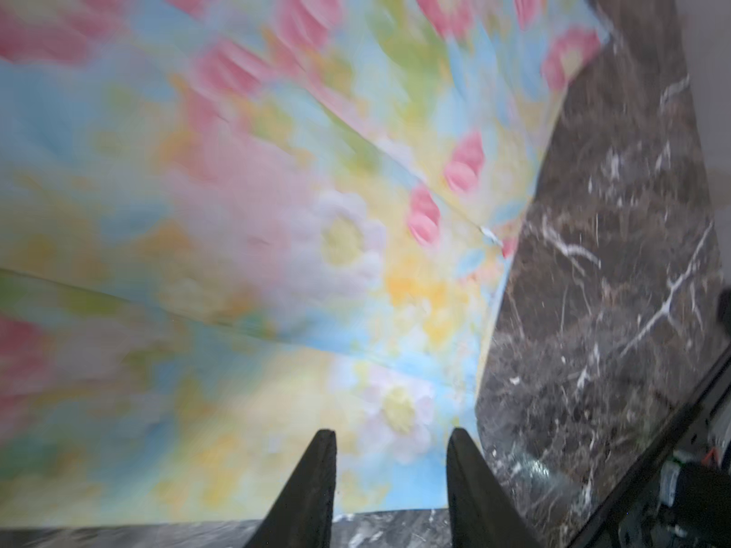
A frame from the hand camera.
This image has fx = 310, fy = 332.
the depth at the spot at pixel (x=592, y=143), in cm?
It's roughly 26.7 cm from the lens.
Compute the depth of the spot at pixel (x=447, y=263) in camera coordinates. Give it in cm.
Roughly 18.1 cm.
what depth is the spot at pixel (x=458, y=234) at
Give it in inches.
Roughly 7.3 in from the viewpoint.
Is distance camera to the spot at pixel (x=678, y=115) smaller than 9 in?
no
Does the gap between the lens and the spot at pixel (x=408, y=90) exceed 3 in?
yes
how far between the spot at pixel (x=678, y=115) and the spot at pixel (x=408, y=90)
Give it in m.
I get 0.399 m.
